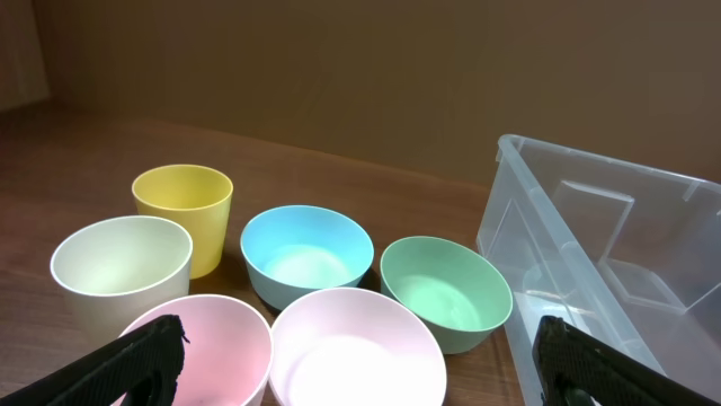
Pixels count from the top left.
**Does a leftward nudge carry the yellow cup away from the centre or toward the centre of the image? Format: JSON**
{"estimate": "away from the centre"}

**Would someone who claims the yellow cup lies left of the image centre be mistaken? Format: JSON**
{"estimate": "no"}

